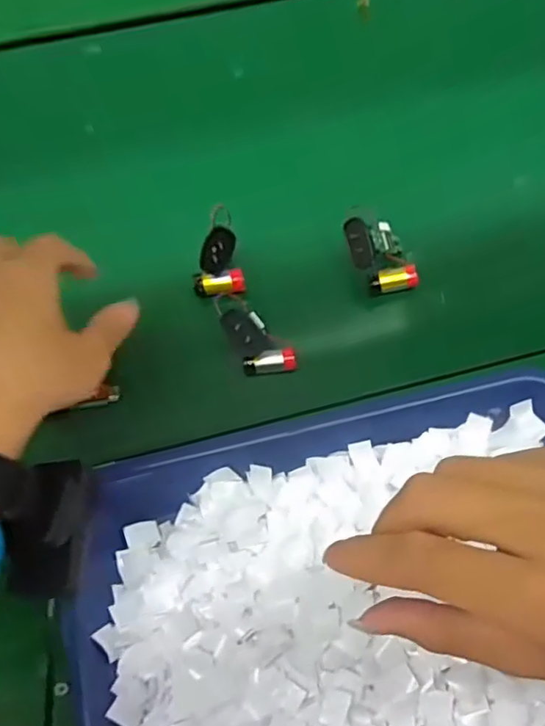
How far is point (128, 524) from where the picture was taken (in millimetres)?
388

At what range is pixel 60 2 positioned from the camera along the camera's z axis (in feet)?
2.331

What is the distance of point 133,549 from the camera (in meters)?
0.375

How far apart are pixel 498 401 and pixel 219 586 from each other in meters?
0.215

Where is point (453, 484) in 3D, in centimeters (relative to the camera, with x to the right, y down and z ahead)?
(5.7, 3.8, 17.5)

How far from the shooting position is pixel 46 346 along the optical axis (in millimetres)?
340

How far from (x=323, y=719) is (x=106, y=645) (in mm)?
131

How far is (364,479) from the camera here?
368 mm

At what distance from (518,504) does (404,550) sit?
0.037 meters

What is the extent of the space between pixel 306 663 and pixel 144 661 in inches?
3.69

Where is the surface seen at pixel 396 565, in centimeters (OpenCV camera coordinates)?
(3.7, 6.2, 16.7)

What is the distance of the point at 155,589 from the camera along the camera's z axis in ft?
1.149

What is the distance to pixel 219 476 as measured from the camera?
1.238 feet

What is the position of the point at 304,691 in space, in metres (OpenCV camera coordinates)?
(0.016, 0.185, 0.300)

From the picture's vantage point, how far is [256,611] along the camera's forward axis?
0.333 meters

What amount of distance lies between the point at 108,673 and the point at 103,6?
0.652m

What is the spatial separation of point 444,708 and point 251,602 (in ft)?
0.423

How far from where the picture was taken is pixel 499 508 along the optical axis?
6.35 inches
